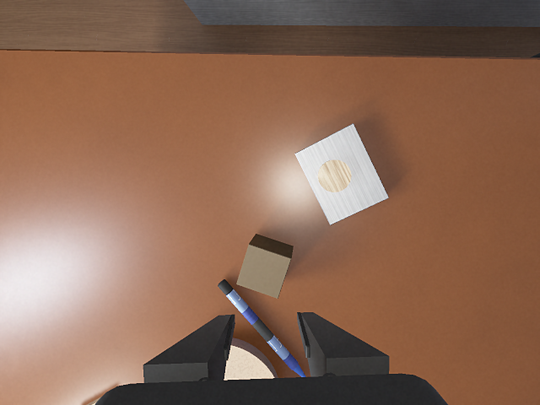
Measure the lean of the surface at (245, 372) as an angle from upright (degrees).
90°

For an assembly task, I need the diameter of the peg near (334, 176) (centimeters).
2.6 cm

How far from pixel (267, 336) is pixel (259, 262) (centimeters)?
8.4 cm

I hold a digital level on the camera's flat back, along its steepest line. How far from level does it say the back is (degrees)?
10°

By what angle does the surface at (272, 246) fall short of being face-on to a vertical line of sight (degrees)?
90°

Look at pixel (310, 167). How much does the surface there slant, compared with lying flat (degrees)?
0°

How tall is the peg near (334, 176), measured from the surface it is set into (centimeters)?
0.6 cm

